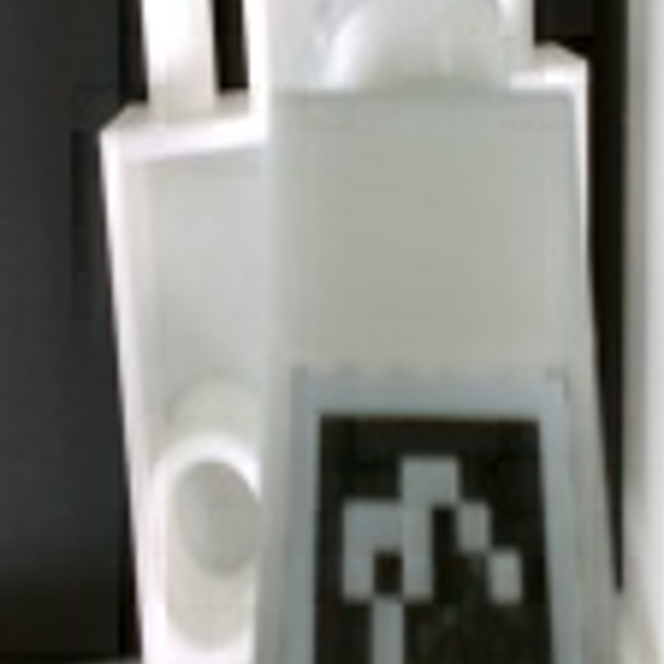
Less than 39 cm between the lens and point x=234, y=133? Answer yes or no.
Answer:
Yes
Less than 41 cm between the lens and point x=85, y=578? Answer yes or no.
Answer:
Yes
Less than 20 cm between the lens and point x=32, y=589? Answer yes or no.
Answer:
No
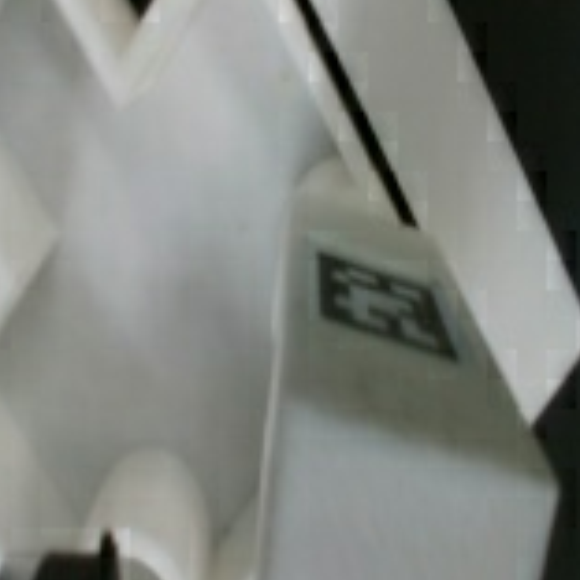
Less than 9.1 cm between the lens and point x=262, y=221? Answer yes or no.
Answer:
No
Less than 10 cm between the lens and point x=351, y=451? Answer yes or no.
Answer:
Yes
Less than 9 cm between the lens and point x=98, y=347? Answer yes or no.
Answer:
No
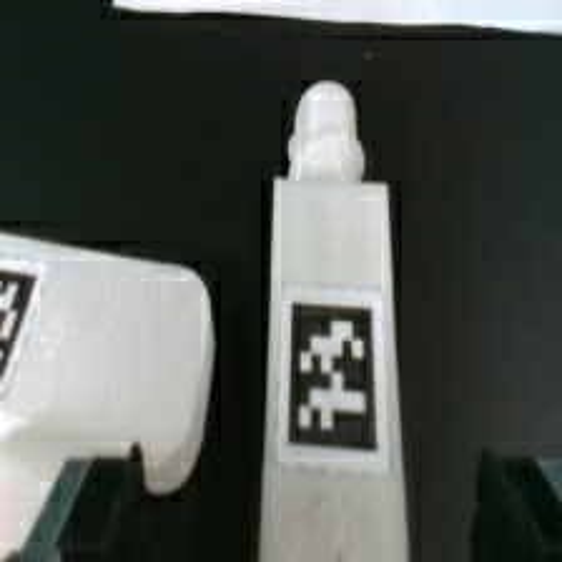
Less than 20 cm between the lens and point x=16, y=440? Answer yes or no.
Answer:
Yes
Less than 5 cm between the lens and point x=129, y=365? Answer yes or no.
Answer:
No
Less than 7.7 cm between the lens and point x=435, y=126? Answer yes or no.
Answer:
No
